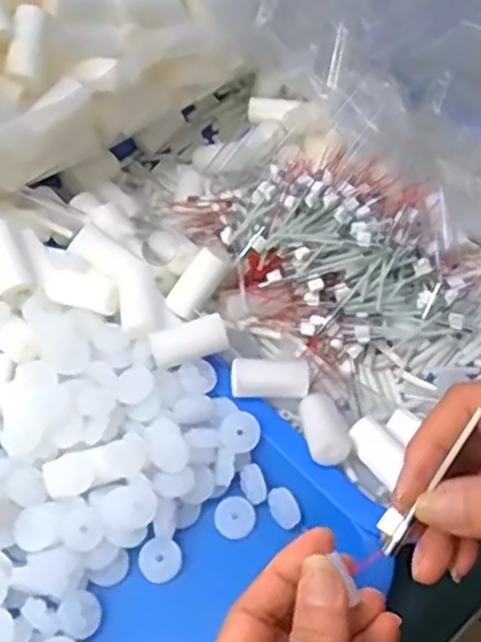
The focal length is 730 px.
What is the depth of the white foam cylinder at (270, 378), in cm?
39.5
